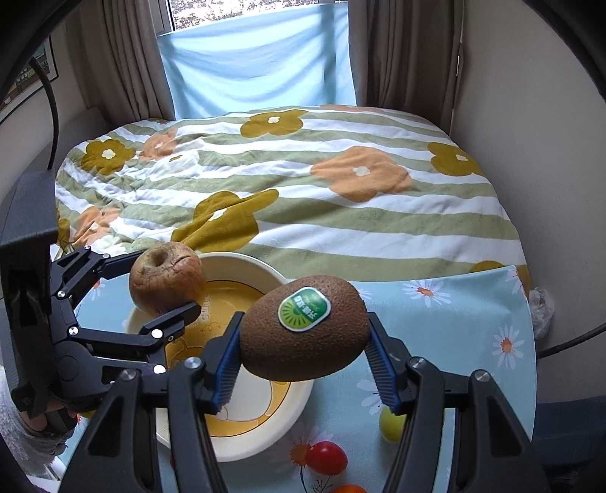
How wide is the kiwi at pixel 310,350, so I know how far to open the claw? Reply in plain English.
The kiwi at pixel 310,350 is approximately 5.7 centimeters in width.
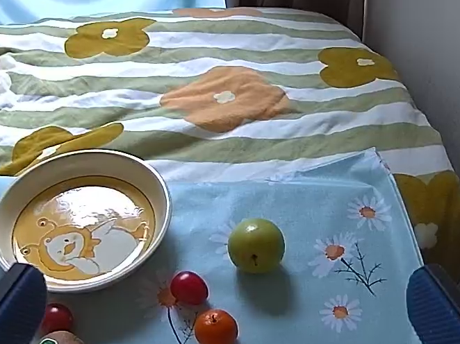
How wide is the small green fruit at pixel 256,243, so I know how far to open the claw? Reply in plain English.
The small green fruit at pixel 256,243 is approximately 5.3 centimeters in width.
